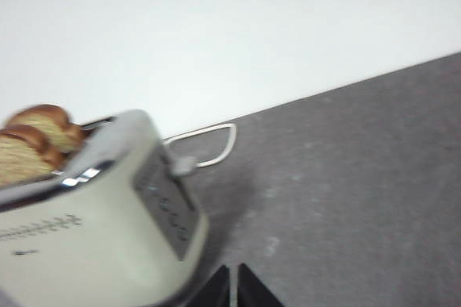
If this photo were flipped left-to-right, on which side would the toaster appear, left or right?
right
Gripper's trailing side when heading for the toaster, camera view: right or left?
right
